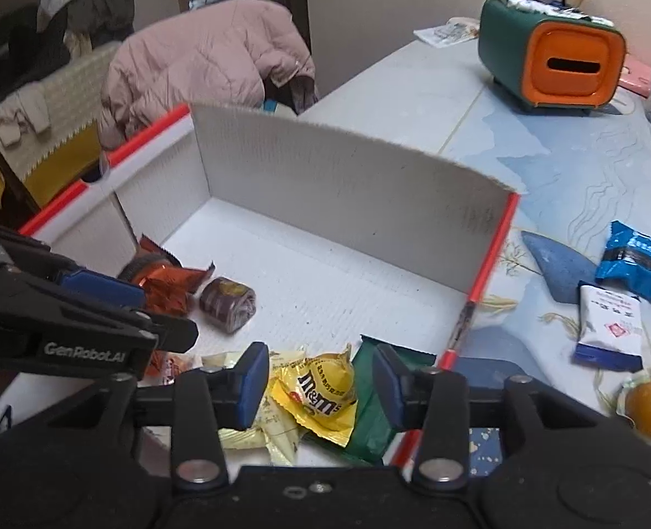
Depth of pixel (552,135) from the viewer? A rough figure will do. 462 millimeters
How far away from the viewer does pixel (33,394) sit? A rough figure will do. 262 millimeters
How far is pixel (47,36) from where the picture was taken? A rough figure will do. 1313 millimeters
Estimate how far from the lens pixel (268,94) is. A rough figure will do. 1006 millimeters
